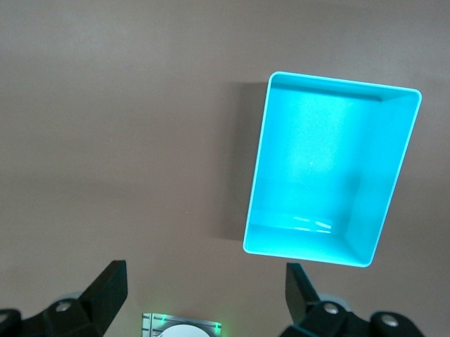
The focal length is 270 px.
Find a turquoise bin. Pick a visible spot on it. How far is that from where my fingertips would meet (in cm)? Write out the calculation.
Where the fingertips would meet: at (208, 268), depth: about 16.4 cm
Turquoise bin: at (335, 137), depth: about 54.6 cm
Ahead = object depth - fingertip depth = 54.6 - 16.4 = 38.2 cm
Right of the fingertips: about 22.9 cm
Down from the fingertips: about -12.5 cm
Straight-line distance = sqrt(ahead^2 + right^2 + down^2) = sqrt(38.2^2 + 22.9^2 + (-12.5)^2) = 46.3 cm
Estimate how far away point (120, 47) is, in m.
0.52
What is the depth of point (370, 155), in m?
0.54
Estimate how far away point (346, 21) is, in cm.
49.4
